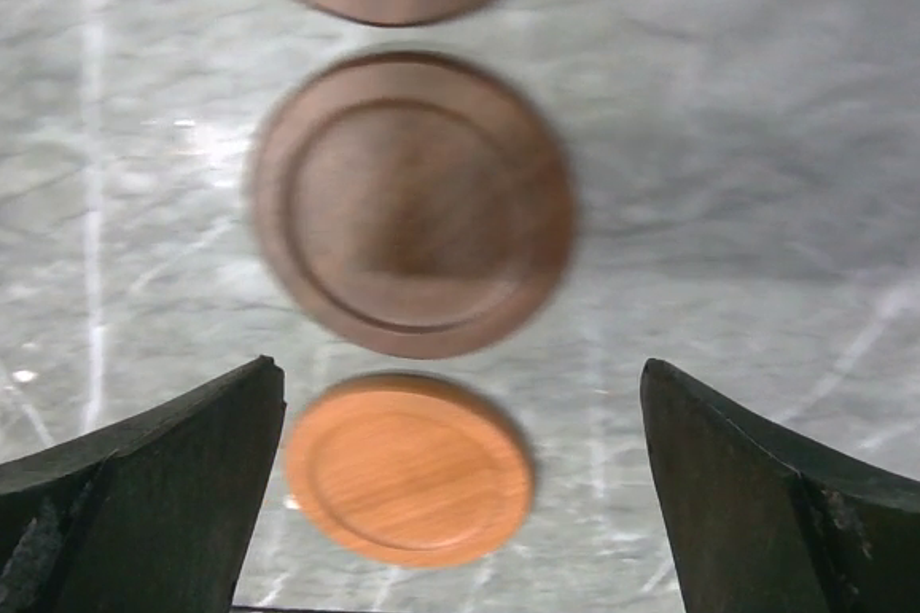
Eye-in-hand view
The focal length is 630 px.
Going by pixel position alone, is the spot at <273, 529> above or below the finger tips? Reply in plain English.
In the photo, the spot at <273, 529> is below the finger tips.
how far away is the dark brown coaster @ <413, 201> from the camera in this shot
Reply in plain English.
About 6.8 inches from the camera.
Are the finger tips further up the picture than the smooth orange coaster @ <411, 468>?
Yes.
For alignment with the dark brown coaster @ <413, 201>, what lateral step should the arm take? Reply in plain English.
0.6 inches to the left, approximately.
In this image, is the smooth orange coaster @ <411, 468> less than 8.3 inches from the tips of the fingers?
Yes
